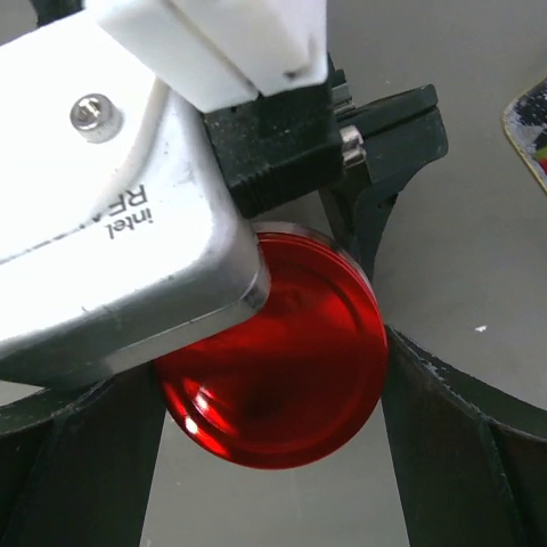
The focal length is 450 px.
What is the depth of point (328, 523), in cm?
25.5
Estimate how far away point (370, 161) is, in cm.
11.0
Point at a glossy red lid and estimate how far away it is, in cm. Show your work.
Pixel: (275, 392)
Opposite edges: (213, 453), (357, 268)
Apparent size = √((357 - 213)² + (453 - 268)²) = 234 px
Physical size ≈ 6.4 cm
Depth = focal length × physical size / apparent size = 450 × 6.4 / 234 = 12.3 cm
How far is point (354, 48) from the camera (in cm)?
24.1
